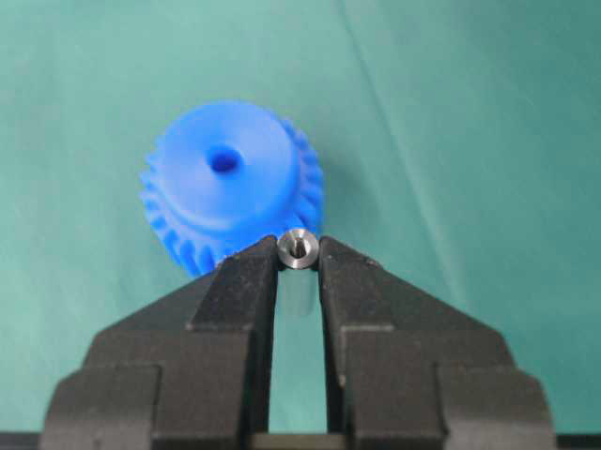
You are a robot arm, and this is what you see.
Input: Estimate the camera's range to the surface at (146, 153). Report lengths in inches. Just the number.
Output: 12.2
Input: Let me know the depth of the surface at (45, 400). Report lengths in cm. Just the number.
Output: 25.9
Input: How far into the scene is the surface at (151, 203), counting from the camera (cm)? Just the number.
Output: 26.8
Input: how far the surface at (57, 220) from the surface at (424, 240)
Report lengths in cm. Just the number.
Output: 17.6
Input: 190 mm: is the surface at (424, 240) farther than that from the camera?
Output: yes
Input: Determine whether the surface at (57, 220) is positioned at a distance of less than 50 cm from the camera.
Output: yes
